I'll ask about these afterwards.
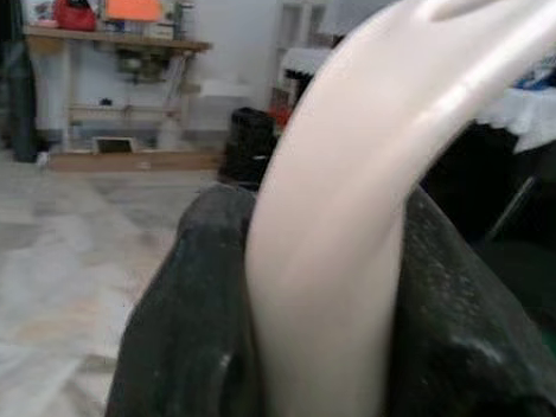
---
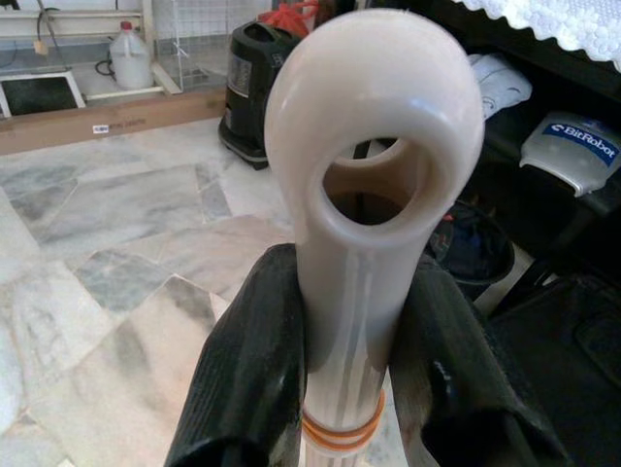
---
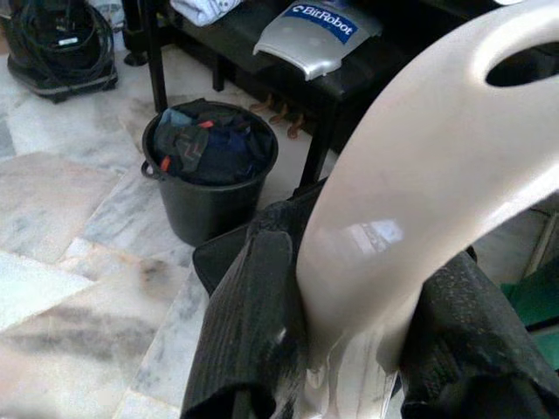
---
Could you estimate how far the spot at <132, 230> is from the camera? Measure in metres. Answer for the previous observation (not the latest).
Roughly 1.078m
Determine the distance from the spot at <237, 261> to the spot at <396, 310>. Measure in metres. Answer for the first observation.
Roughly 0.022m
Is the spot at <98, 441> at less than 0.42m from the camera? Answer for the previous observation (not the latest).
No
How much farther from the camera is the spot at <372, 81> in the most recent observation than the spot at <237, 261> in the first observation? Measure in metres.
0.579m
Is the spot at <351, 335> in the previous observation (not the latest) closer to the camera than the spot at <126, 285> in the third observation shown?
Yes
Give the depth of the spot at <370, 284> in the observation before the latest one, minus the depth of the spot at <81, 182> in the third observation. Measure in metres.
-0.887m
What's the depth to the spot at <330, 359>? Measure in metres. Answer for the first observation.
Roughly 0.063m
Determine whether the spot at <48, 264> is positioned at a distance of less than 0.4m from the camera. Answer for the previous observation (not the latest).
No
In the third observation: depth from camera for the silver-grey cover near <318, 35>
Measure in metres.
Roughly 0.638m
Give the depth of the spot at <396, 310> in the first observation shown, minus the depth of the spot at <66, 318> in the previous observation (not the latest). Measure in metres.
-0.816m
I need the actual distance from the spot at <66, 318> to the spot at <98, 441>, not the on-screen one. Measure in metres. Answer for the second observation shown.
Roughly 0.291m
